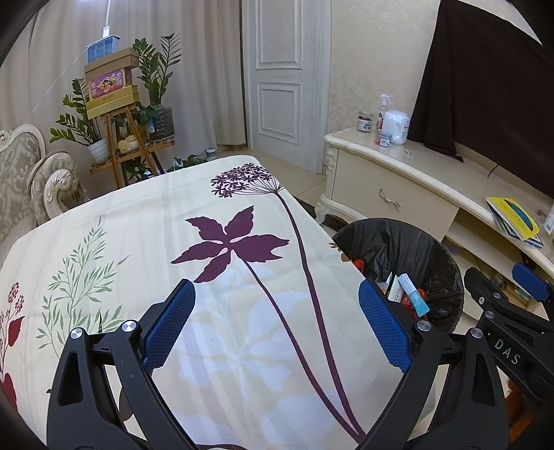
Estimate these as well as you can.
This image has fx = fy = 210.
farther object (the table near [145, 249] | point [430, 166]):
point [430, 166]
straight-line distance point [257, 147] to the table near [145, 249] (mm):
2042
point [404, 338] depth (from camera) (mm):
63
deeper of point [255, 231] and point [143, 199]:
point [143, 199]
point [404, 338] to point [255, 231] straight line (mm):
216
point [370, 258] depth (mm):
394
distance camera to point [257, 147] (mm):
2111
